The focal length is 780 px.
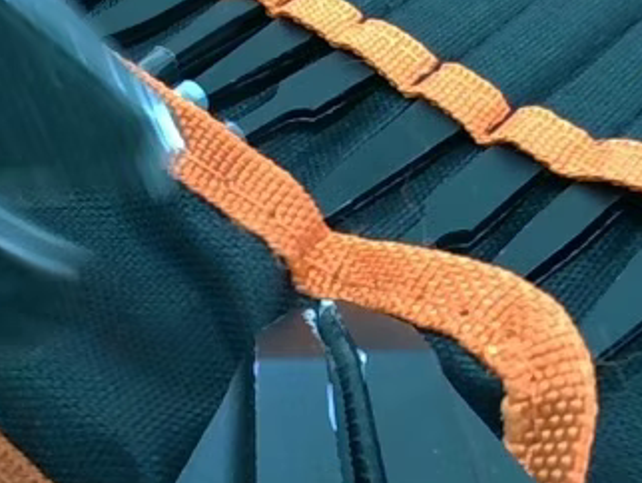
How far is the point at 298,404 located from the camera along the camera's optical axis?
7.0 centimetres

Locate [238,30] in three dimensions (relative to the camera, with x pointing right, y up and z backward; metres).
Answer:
(-0.015, 0.037, -0.137)

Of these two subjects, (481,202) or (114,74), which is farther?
(481,202)

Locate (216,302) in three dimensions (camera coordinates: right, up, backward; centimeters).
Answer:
(-1.4, -0.8, -10.4)

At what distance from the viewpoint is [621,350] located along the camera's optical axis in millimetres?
99

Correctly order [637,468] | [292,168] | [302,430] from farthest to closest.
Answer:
[292,168]
[637,468]
[302,430]

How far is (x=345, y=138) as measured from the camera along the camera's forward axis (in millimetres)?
123

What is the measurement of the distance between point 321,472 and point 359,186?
60 millimetres

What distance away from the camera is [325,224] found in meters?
0.115

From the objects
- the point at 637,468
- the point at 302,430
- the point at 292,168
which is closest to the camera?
the point at 302,430

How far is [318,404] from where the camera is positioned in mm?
70

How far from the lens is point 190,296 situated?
105mm

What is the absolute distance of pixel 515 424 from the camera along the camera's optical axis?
8.7 centimetres

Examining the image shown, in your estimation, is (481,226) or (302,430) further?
(481,226)

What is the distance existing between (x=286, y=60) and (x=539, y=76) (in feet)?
0.133

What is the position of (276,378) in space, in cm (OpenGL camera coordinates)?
(-0.4, -1.3, -7.3)

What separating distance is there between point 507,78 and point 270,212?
45 millimetres

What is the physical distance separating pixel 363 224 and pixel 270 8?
1.86 inches

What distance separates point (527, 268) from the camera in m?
0.106

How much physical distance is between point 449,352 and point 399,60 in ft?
0.175

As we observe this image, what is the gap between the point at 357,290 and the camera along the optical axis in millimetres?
106

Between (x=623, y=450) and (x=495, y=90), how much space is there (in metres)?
0.058
